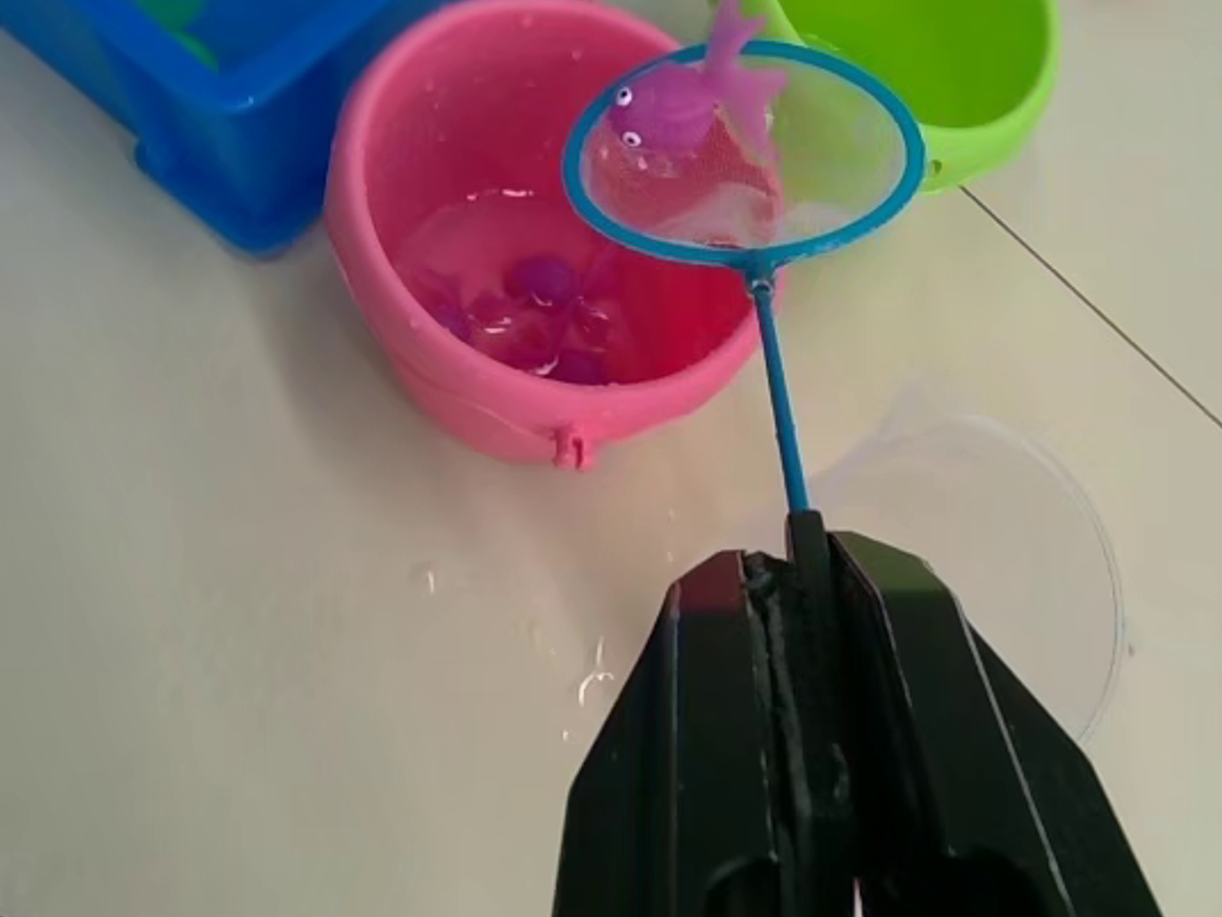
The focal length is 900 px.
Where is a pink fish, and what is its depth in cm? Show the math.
Position in the image: (666, 112)
Edge pixels: (678, 63), (763, 155)
Size in the image = sqrt((763 - 678)**2 + (155 - 63)**2) = 125 px
True size ~ 2.8 cm
Distance = focal length * true size / size in the image = 900 * 2.8 / 125 = 20.2 cm
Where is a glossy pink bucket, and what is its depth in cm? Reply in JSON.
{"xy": [463, 112], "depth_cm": 24.0}
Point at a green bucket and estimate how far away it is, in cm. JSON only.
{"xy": [965, 46], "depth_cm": 33.1}
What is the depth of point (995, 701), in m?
0.065
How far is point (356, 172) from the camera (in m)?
0.207
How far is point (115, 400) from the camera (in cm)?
24.6
